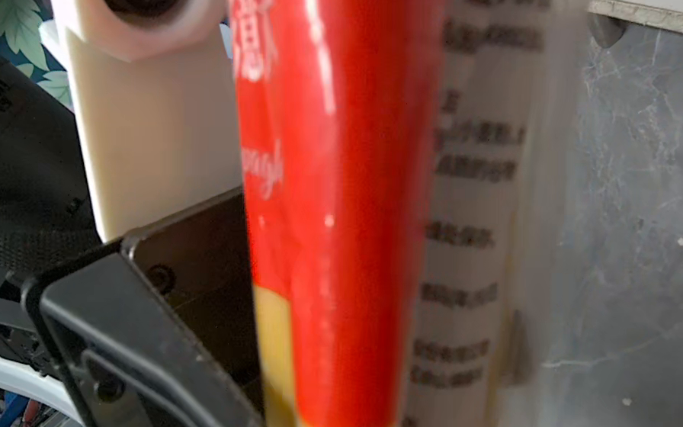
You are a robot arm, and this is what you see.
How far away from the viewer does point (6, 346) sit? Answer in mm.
236 mm
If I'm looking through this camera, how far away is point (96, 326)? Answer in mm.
106 mm
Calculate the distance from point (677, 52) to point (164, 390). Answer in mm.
472 mm
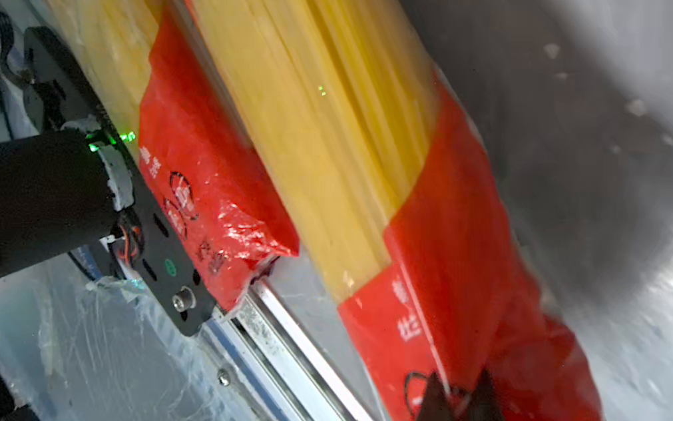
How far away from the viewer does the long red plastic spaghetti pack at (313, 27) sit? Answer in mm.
100 mm
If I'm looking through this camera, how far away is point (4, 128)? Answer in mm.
421 mm
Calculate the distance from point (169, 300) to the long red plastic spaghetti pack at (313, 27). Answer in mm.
241 mm
